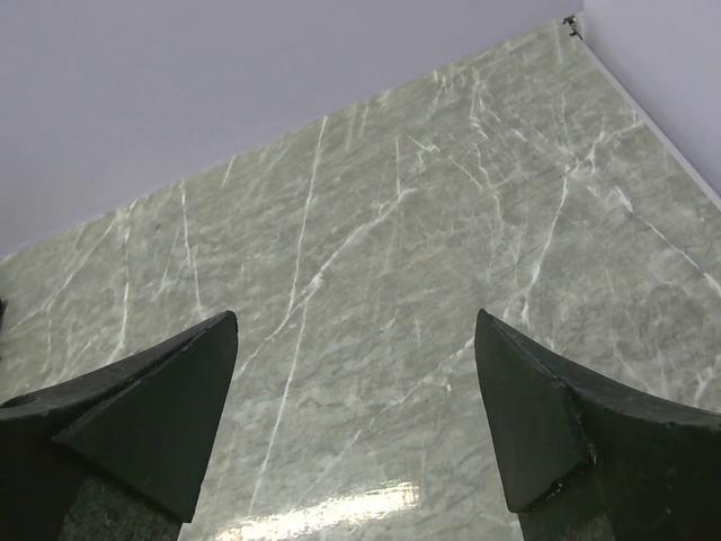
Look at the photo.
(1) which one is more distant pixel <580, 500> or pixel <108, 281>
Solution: pixel <108, 281>
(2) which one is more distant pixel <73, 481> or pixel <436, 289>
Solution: pixel <436, 289>
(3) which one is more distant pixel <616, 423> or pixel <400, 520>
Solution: pixel <400, 520>
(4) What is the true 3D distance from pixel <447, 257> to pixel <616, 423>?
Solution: about 377 mm
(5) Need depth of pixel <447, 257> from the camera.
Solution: about 438 mm
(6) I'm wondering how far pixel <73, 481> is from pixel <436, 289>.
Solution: about 371 mm
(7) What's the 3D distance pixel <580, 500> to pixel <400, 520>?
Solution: about 297 mm
